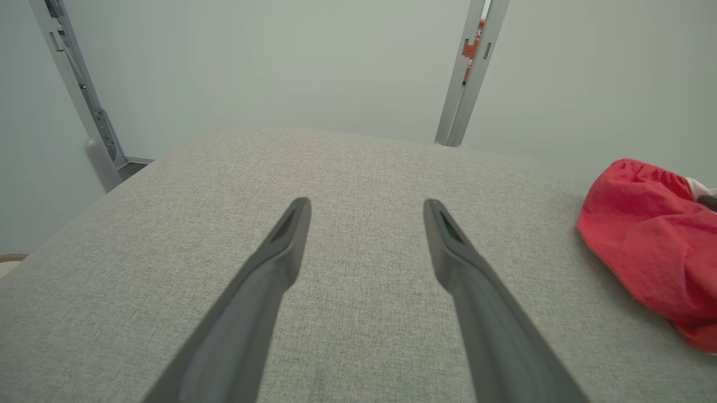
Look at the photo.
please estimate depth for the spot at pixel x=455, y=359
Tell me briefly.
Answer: Looks like 17.2 cm.
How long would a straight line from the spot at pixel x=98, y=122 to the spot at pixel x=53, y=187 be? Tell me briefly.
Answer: Approximately 37.3 cm.
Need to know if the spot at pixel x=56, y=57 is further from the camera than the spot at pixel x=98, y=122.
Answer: No.
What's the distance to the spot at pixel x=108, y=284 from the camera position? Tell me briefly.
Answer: The depth is 19.6 cm.
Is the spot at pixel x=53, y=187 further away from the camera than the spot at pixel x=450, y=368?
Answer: Yes.
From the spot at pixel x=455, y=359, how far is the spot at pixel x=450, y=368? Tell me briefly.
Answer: It comes to 0.7 cm.
